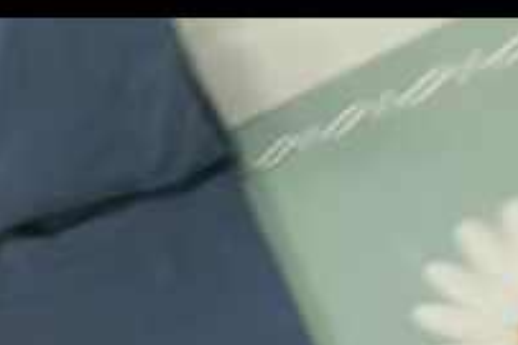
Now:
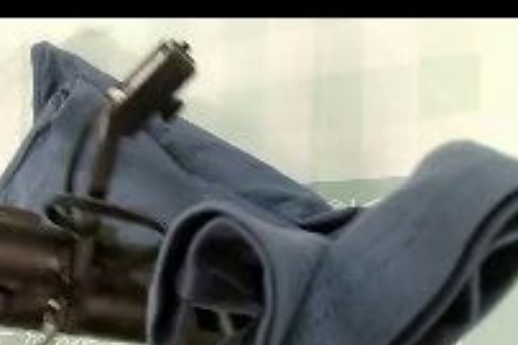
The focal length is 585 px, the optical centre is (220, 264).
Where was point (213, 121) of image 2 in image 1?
out of view
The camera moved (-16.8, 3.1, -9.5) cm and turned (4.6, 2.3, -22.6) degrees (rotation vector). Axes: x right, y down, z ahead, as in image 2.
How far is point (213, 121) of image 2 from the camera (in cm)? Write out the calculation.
Same point in image 1: out of view, so can't triangulate
Estimated depth ≈ 48.6 cm
